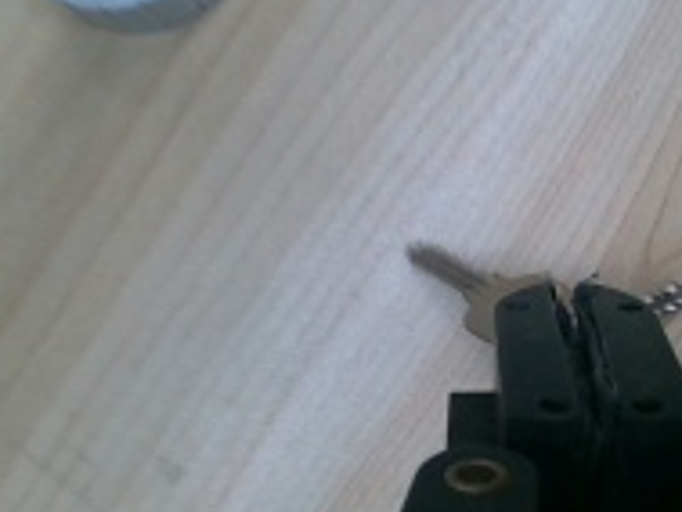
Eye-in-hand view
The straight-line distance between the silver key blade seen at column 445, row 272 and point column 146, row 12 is ten centimetres.
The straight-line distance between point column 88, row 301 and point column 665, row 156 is fifteen centimetres.
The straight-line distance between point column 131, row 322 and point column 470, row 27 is twelve centimetres.
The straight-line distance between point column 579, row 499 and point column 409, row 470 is thirteen centimetres.
